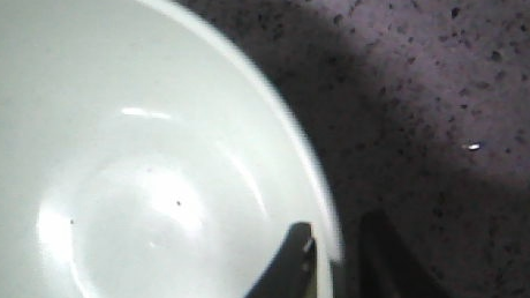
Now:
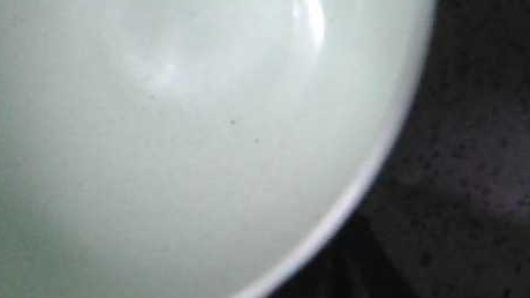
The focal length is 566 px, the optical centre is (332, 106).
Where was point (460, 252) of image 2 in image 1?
out of view
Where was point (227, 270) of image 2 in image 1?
out of view
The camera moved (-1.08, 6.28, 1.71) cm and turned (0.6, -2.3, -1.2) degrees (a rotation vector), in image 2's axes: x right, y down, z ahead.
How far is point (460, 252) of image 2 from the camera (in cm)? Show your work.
Same point in image 1: out of view, so can't triangulate
Depth: about 13.7 cm
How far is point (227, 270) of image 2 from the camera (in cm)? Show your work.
Same point in image 1: out of view, so can't triangulate
Depth: about 10.7 cm
